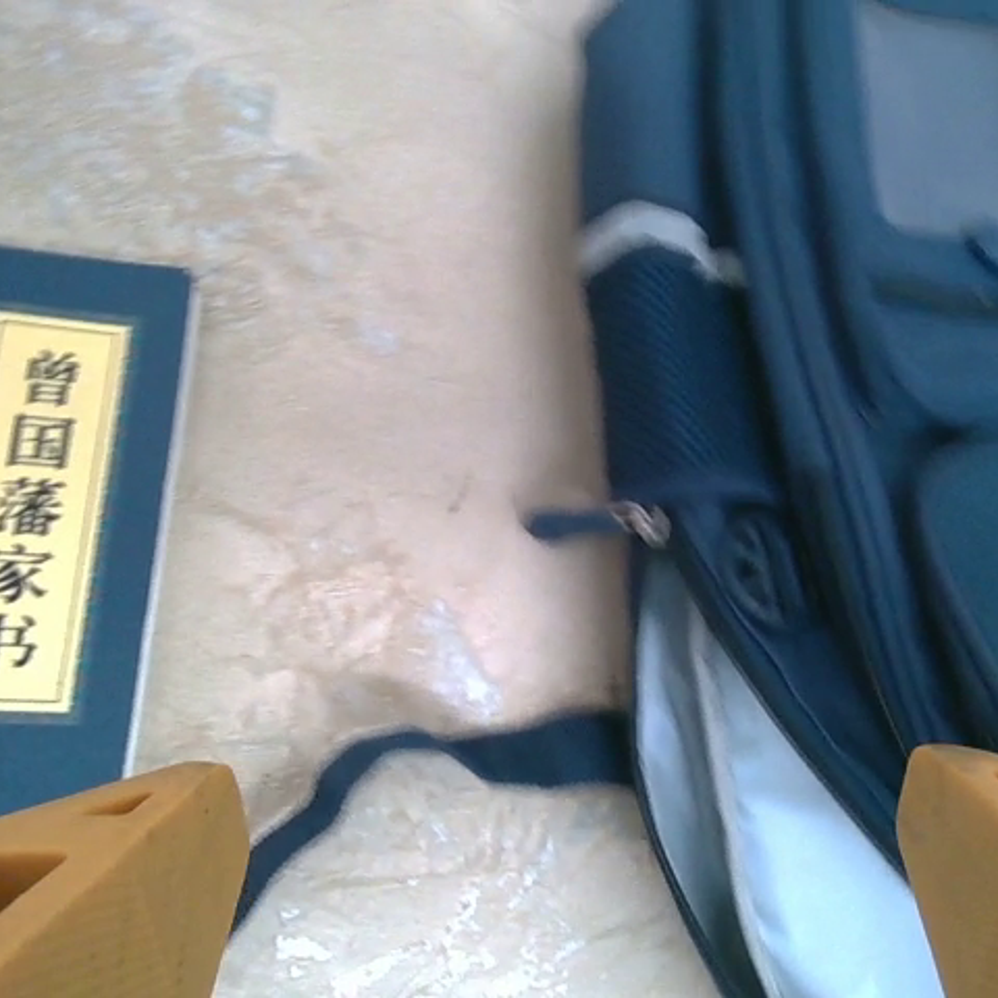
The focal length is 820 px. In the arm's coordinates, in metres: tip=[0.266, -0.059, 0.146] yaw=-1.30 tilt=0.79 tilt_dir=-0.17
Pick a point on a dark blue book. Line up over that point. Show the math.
Dark blue book: at (25, 531)
Spot straight below the gripper: (371, 745)
Offset right in the picture ≈ -0.084 m
Offset up in the picture ≈ 0.049 m
Picture right, in the arm's axes = (cos(yaw), sin(yaw)) = (cos(-1.30), sin(-1.30)) = (0.267, -0.964)
Picture up, in the arm's axes = (-sin(yaw), cos(yaw)) = (0.964, 0.267)
Move = offset right × picture right + offset up × picture up = -0.084 × (0.267, -0.964) + 0.049 × (0.964, 0.267) = (0.025, 0.094) m
Goal = tip + move = (0.266, -0.059) + (0.025, 0.094) = (0.291, 0.035) m
Length of the move = √(0.025² + 0.094²) = 0.097 m
Lined up before the move (within 0.02 m)? 0.097 ≥ 0.02, so no
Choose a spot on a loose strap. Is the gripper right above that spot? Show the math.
Loose strap: at (462, 753)
Spot straight below the gripper: (371, 745)
Offset right in the picture ≈ 0.024 m
Offset up in the picture ≈ -0.002 m
Picture right, in the arm's axes = (cos(yaw), sin(yaw)) = (cos(-1.30), sin(-1.30)) = (0.267, -0.964)
Picture up, in the arm's axes = (-sin(yaw), cos(yaw)) = (0.964, 0.267)
Move = offset right × picture right + offset up × picture up = 0.024 × (0.267, -0.964) + (-0.002) × (0.964, 0.267) = (0.004, -0.024) m
Goal = tip + move = (0.266, -0.059) + (0.004, -0.024) = (0.270, -0.083) m
Length of the move = √(0.004² + (-0.024)²) = 0.024 m
Lined up (within 0.02 m)? 0.024 ≥ 0.02, so no
